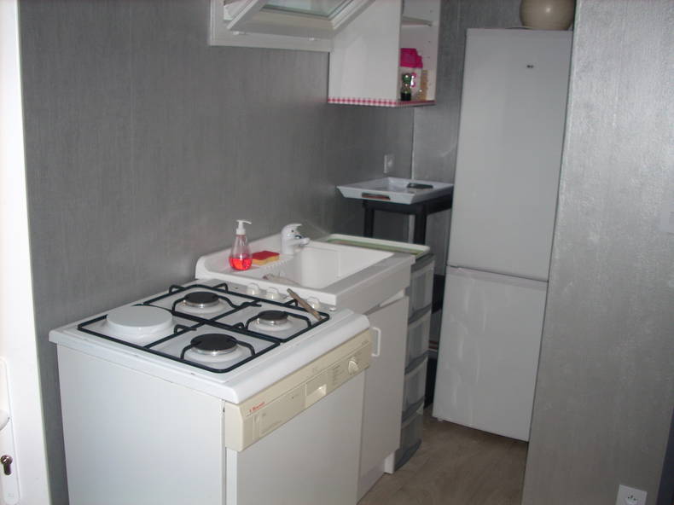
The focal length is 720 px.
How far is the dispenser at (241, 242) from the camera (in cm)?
239.1
